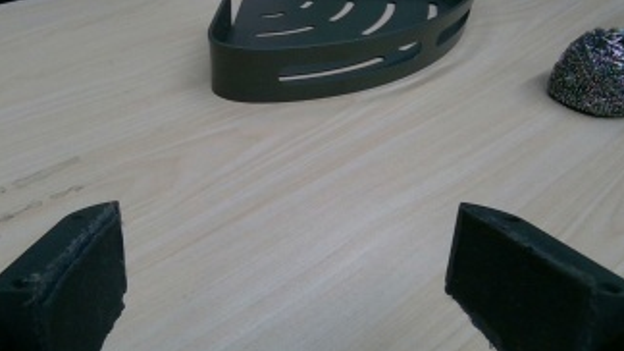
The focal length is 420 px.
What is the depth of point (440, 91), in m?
0.304
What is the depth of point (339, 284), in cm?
19.3
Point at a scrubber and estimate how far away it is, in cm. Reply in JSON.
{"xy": [607, 58], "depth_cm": 26.0}
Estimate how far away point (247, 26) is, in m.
0.392
